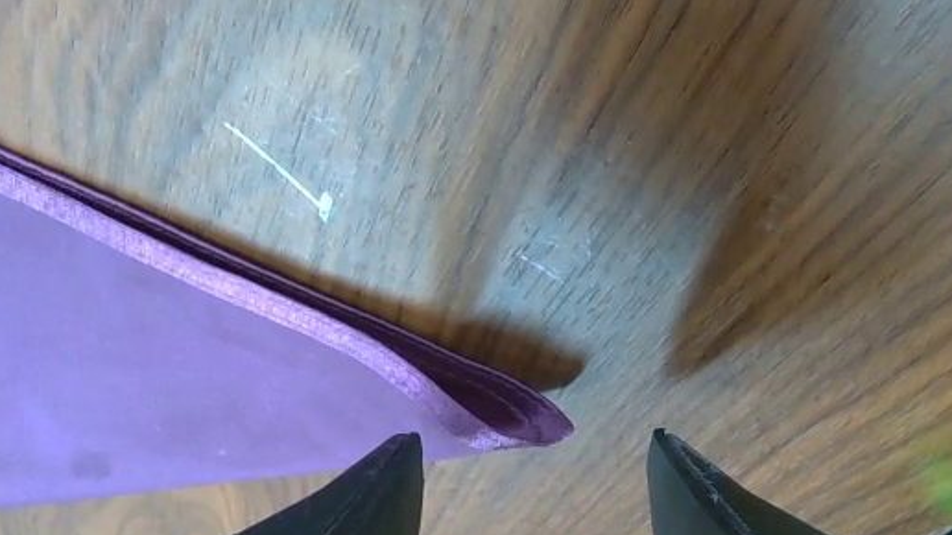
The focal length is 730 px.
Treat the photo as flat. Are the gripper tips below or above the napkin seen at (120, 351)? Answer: below
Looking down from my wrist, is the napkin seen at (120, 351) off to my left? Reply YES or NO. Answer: YES
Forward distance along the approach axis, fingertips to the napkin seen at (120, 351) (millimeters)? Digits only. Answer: 32
